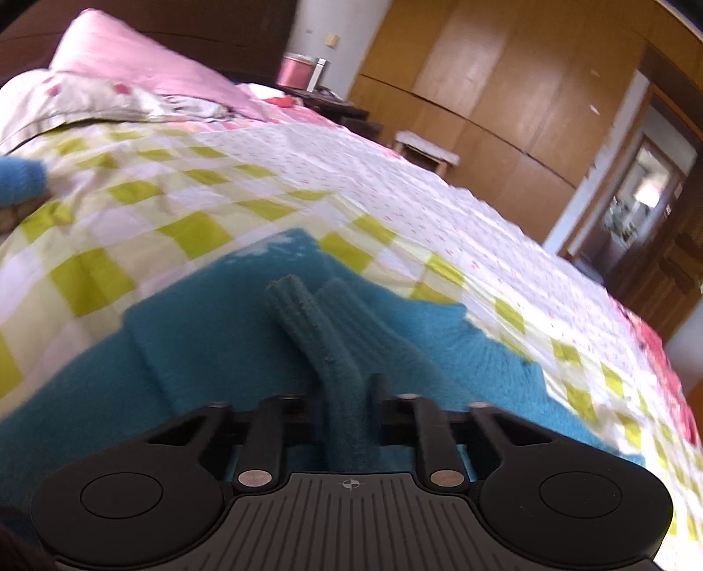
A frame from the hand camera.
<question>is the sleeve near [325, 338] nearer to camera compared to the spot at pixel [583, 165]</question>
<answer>Yes.</answer>
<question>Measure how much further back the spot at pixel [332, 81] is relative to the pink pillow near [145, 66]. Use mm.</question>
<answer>The spot at pixel [332, 81] sits deeper in the scene than the pink pillow near [145, 66], by 1252 mm.</answer>
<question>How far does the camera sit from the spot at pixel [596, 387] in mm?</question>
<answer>The spot at pixel [596, 387] lies at roughly 352 mm from the camera.</answer>
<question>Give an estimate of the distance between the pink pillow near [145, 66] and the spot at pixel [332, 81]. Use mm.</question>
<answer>The distance separating the pink pillow near [145, 66] and the spot at pixel [332, 81] is roughly 1570 mm.</answer>
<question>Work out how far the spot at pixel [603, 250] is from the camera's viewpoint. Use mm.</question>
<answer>The picture puts the spot at pixel [603, 250] at a depth of 4230 mm.</answer>
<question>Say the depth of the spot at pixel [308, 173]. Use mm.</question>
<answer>The depth at the spot at pixel [308, 173] is 555 mm.</answer>
